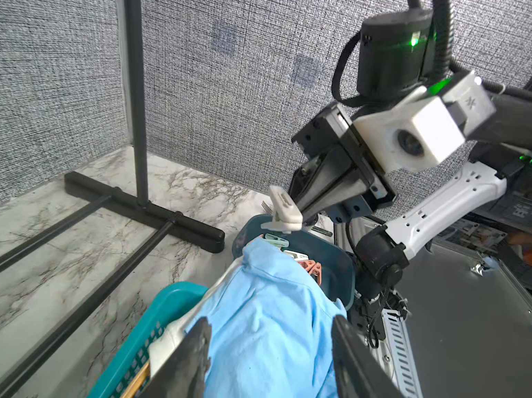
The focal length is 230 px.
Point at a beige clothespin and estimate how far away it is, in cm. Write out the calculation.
Position in the image: (283, 208)
Edges: (280, 232), (288, 194)
Size in pixels = √((288 - 280)² + (232 - 194)²) = 39 px
Real size ≈ 2.6 cm
Depth = focal length × real size / size in pixels = 230 × 2.6 / 39 = 15.3 cm
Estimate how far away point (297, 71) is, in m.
0.625
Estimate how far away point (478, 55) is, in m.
0.527
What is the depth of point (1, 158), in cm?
46.0
